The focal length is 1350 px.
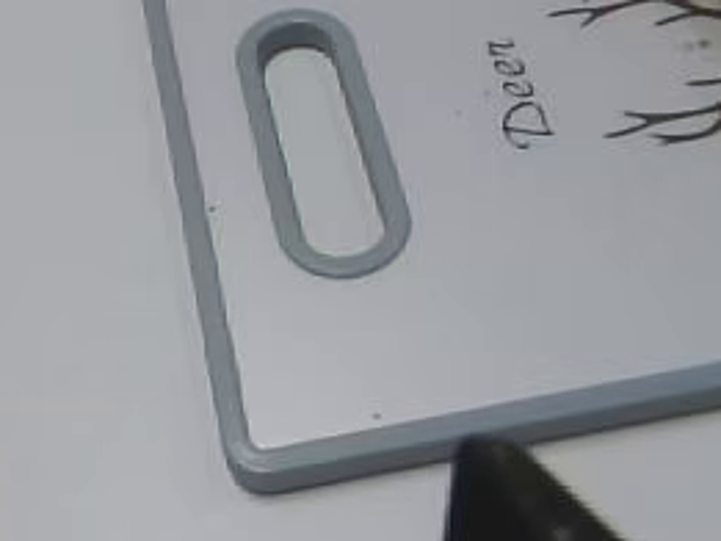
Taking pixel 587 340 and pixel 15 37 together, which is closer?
pixel 587 340

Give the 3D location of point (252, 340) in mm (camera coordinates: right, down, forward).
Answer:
(-29, 19, 373)

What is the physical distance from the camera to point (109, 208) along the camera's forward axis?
40.9 cm

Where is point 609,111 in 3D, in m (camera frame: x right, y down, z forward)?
(0.072, -0.047, 0.415)

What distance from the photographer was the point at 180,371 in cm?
37.6

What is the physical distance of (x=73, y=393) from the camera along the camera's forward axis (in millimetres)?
374

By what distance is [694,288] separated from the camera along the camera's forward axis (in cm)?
38.0

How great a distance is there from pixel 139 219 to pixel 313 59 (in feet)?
0.262

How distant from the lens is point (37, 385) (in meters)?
0.376

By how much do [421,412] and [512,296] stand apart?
43 millimetres

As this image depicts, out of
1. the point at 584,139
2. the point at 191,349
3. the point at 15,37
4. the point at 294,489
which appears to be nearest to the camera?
the point at 294,489

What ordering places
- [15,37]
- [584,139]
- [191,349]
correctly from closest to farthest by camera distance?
[191,349] → [584,139] → [15,37]

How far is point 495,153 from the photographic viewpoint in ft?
1.336

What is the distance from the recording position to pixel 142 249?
0.400 meters

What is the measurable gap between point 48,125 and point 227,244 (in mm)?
82

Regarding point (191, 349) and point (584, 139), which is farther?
point (584, 139)

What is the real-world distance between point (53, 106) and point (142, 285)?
80mm

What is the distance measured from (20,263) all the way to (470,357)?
0.444ft

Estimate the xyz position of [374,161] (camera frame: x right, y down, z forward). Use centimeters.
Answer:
(0.4, -3.2, 40.7)

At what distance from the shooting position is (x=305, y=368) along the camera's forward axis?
368 mm

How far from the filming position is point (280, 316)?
0.377 meters

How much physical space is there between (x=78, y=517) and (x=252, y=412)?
0.174 feet
